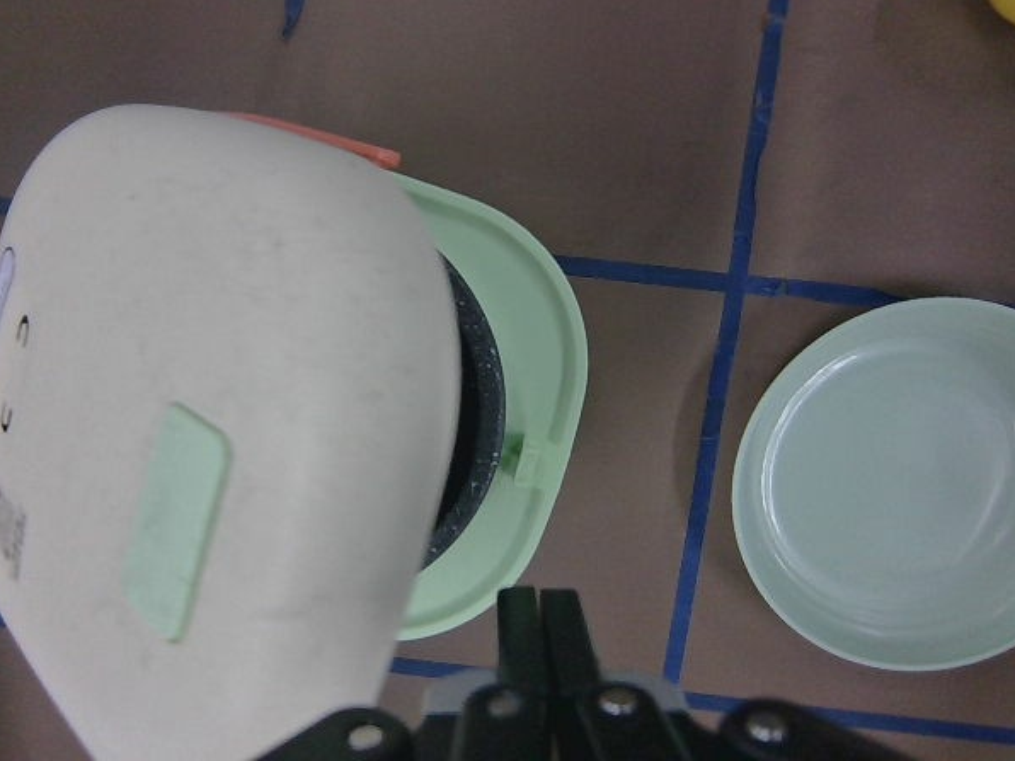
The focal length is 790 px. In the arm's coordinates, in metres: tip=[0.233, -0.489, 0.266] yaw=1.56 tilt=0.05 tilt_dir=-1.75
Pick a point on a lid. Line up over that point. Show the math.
Lid: pixel (212, 424)
Spot straight below the gripper: (531, 497)
Gap right in the picture ≈ -0.071 m
Gap up in the picture ≈ 0.042 m
Picture right, in the arm's axes = (cos(yaw), sin(yaw)) = (cos(1.56), sin(1.56)) = (0.011, 1.000)
Picture up, in the arm's axes = (-sin(yaw), cos(yaw)) = (-1.000, 0.011)
Move = gap right · picture right + gap up · picture up = -0.071 · (0.011, 1.000) + 0.042 · (-1.000, 0.011) = (-0.043, -0.071) m
New position = tip + move = (0.233, -0.489) + (-0.043, -0.071) = (0.190, -0.560) m
Length of the move = √((-0.043)² + (-0.071)²) = 0.083 m
Lined up already (within 0.02 m)? 0.083 ≥ 0.02, so no
